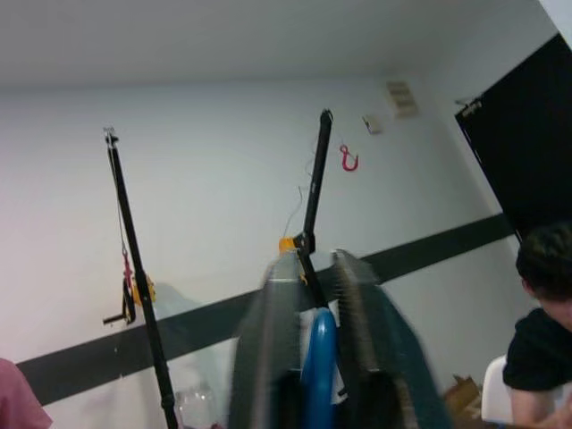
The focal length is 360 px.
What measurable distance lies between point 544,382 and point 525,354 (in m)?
0.07

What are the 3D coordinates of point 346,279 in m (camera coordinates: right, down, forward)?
(0.015, 0.017, 0.090)

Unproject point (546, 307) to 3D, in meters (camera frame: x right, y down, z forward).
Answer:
(0.615, 0.231, 0.856)

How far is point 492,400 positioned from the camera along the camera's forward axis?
97.0cm

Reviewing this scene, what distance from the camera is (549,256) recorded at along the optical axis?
0.84 m

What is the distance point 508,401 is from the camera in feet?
3.12

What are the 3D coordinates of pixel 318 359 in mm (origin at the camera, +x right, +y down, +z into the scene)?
(7, 32, 76)

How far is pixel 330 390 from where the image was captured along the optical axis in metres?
0.07

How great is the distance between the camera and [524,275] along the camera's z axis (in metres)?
0.88

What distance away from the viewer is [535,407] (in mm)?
889

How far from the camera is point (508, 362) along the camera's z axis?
3.235 ft

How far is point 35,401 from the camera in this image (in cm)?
105.3

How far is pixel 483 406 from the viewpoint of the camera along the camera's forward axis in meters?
0.98
